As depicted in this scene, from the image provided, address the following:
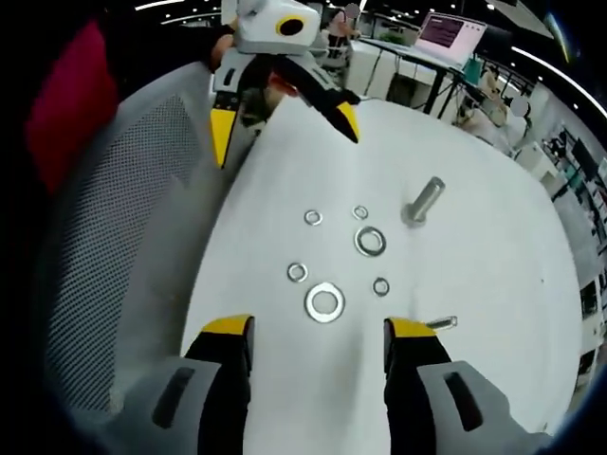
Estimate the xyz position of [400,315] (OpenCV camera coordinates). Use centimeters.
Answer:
(8.6, 7.9, 16.6)

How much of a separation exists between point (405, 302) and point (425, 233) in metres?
0.092

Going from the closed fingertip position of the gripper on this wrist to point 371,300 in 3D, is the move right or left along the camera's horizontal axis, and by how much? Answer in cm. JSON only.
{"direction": "right", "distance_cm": 5.2}

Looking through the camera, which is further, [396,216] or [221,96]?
[396,216]

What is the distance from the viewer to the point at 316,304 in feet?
0.554

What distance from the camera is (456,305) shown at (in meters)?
0.170

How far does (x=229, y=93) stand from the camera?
128 mm

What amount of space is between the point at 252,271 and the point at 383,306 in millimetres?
127

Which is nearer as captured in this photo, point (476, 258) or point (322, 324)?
point (322, 324)

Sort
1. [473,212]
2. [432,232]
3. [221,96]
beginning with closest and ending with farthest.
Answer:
[221,96], [432,232], [473,212]

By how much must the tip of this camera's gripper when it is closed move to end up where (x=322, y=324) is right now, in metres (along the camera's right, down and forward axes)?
(0.007, 0.018, 0.034)

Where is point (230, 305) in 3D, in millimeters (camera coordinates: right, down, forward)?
(-71, 66, 162)

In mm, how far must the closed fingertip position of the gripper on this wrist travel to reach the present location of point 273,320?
51

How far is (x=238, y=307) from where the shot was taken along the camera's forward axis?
162 mm

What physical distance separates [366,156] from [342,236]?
14.8 centimetres

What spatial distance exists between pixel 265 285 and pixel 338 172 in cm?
16.8

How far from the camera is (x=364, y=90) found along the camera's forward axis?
5.066 feet

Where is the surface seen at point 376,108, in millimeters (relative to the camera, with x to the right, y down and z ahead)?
(154, -288, 390)

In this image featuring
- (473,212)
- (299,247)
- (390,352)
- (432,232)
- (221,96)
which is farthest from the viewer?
(473,212)

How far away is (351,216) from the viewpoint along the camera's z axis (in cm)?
22.0

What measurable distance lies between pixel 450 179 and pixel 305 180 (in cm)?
25.0

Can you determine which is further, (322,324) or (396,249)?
(396,249)

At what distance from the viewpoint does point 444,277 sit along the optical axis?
0.188 meters

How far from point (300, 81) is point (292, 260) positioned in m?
0.190

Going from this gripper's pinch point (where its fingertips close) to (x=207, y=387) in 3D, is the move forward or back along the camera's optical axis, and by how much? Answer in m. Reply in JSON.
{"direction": "back", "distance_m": 0.080}

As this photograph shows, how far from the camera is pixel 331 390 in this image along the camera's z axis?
0.425 ft

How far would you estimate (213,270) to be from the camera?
0.581 feet
